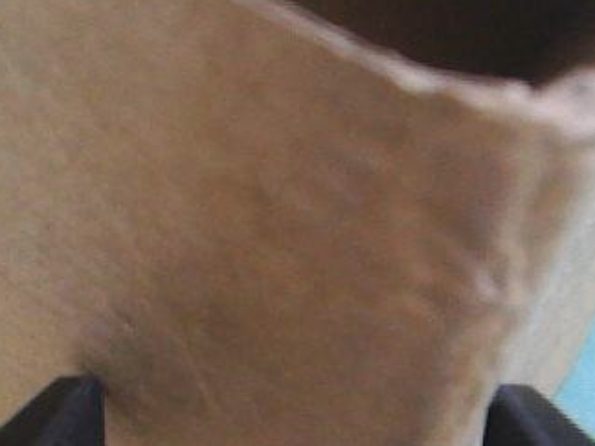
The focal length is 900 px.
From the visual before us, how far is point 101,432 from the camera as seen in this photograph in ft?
0.39

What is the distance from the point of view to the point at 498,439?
0.11 metres

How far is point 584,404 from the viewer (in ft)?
0.77

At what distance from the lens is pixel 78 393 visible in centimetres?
11.0

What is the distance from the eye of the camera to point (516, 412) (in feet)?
0.36

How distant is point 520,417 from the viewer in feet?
0.35

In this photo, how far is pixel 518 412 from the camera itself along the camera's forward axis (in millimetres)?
108

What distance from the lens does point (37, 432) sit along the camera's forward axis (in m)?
0.10

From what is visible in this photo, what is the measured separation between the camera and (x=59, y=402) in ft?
0.35
